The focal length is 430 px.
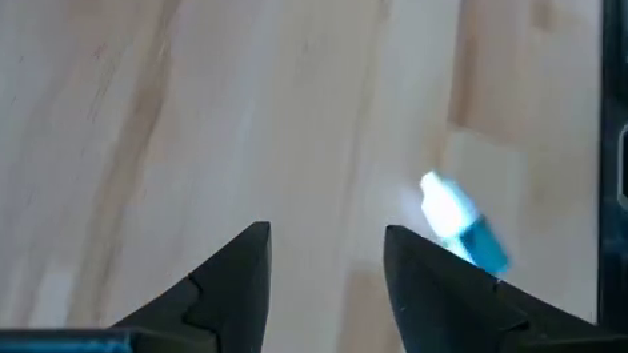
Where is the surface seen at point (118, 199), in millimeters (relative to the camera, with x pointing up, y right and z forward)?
(-8, -66, 143)

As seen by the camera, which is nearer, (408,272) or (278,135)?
(408,272)

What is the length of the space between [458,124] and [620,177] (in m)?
0.089

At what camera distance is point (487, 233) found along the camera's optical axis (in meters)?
0.176

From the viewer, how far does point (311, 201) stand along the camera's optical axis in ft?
0.550

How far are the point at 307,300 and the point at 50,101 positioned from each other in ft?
0.372

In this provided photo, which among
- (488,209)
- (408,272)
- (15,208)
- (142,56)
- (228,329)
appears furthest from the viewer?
(488,209)

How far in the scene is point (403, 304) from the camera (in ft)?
0.308

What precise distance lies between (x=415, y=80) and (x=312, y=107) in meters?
0.052

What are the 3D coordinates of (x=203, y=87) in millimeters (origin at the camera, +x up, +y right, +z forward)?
(33, -42, 160)

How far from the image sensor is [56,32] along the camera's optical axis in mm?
144

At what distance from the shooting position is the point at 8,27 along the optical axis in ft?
0.456

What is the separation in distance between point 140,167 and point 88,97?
0.097 feet

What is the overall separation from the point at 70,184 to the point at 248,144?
6.2 cm

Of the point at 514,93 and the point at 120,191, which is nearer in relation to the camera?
the point at 120,191

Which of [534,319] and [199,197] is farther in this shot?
[199,197]

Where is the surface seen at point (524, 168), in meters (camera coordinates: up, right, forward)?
(0.004, 0.100, 0.209)

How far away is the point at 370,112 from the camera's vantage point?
183 mm

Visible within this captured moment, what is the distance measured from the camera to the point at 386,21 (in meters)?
0.194

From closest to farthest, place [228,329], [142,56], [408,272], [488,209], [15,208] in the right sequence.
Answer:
[228,329], [408,272], [15,208], [142,56], [488,209]

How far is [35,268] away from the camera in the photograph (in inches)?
5.17

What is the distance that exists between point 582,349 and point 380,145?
0.457 ft

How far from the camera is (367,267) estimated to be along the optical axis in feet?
0.563
